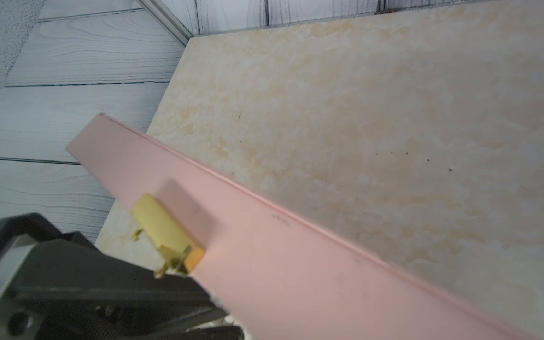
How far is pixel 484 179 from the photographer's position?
0.225m

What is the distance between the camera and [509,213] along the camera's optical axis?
208mm

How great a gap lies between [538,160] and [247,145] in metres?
0.348

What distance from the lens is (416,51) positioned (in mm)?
300

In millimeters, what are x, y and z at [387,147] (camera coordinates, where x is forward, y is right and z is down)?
(281, 139, -25)

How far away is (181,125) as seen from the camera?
52.3cm

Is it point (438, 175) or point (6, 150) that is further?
point (6, 150)

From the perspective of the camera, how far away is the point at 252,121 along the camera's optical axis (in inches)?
16.35

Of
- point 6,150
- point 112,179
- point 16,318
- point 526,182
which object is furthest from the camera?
point 6,150

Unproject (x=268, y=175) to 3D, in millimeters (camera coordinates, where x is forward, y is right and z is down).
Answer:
(359, -4, 9)

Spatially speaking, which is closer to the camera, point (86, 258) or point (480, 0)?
point (86, 258)

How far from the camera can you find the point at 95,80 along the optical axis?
0.551m

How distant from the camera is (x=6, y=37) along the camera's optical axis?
472mm

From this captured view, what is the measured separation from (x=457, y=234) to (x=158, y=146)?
0.876ft

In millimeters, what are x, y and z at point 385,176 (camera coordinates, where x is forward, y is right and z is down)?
(272, 133, 7)

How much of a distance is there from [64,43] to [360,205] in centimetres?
65.1

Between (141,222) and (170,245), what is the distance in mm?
14

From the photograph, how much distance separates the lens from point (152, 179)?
0.300 ft

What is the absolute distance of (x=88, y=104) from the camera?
0.550m

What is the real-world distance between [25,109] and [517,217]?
0.789 meters

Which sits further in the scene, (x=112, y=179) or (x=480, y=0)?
(x=480, y=0)

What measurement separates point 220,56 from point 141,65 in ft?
0.699

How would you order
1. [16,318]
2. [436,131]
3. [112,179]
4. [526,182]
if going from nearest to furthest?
[16,318], [112,179], [526,182], [436,131]
